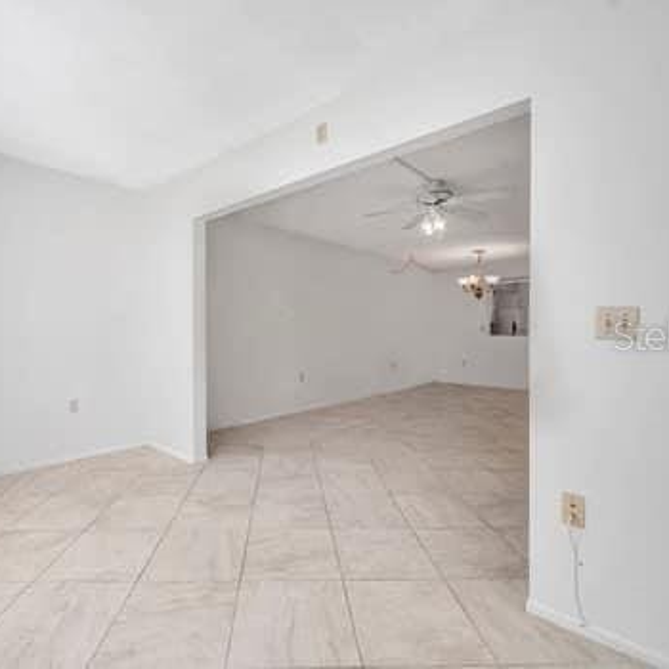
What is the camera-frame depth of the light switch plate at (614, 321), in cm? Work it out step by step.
Edge pixels: (595, 322), (640, 322)
True size parallel to the image plane ≈ 15.8 cm
Size in pixels = 640 − 595 = 45 px
Focal length ≈ 380 px
Depth = focal length × true size ÷ size in pixels = 380 × 15.8 ÷ 45 = 133.4 cm
